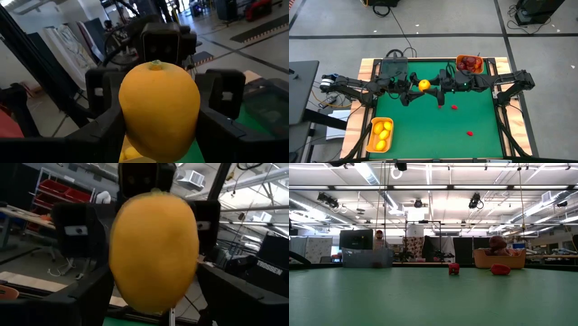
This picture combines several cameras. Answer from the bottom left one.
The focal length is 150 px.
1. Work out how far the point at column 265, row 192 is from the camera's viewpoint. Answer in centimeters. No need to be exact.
I'd estimate 292cm.
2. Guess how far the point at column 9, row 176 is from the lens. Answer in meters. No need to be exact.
Around 3.11m.
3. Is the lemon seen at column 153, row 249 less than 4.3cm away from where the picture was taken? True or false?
False.
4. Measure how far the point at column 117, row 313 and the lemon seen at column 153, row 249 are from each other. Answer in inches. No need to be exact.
About 25in, straight-line.
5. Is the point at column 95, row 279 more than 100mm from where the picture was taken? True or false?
False.
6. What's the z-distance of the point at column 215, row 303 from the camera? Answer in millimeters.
87mm from the camera.
